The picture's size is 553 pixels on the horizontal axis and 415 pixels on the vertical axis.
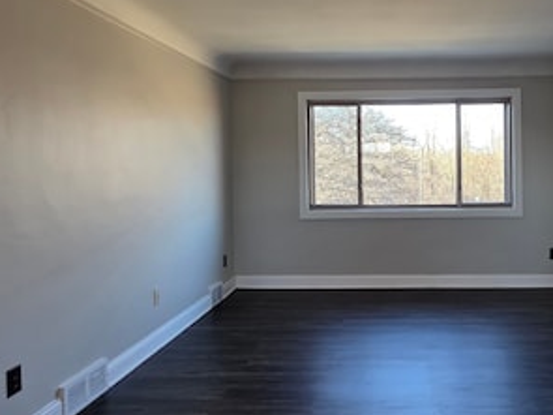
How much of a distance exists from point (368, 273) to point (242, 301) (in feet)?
4.33

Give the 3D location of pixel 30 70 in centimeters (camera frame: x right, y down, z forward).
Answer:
(-112, -64, 295)

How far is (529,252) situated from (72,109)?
4.49 meters

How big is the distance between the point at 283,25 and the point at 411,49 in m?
1.36

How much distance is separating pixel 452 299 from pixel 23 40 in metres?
4.09

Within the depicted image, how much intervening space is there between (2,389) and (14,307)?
345 millimetres

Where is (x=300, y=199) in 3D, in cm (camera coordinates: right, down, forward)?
(27, -8, 615)

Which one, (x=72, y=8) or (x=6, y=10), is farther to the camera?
(x=72, y=8)

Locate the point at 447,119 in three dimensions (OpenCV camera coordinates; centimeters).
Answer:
(177, -91, 590)

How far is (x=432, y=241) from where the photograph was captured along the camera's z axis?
5.95 m

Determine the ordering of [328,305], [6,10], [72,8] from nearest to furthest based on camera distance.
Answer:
[6,10] → [72,8] → [328,305]

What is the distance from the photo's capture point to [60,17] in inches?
125

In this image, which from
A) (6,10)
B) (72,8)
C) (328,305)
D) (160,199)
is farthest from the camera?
(328,305)

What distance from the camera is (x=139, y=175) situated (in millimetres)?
4141

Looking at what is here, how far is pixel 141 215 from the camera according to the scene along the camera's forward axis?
4.16 metres

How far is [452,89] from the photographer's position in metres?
5.75

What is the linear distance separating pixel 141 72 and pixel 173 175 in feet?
2.95

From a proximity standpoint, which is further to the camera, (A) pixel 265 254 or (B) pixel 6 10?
(A) pixel 265 254

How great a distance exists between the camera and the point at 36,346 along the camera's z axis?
3016 mm

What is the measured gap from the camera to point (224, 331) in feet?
15.5

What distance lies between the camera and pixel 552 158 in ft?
18.5

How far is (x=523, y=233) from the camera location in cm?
574

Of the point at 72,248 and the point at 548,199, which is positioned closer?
the point at 72,248
